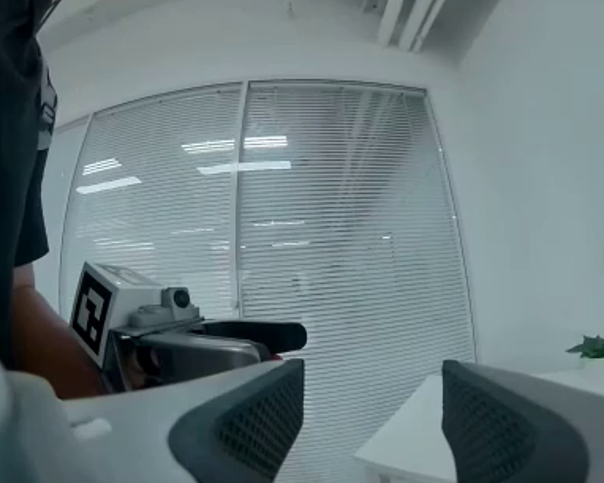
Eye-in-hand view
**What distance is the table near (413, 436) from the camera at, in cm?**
Approx. 52.6 cm.

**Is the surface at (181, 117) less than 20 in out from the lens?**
No.

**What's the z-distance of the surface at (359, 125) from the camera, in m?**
Approx. 1.192 m.

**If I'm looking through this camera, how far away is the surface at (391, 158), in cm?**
Approx. 114.5 cm.

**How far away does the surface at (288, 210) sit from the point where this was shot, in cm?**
Approx. 112.5 cm.

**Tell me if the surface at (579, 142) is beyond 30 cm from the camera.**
Yes.

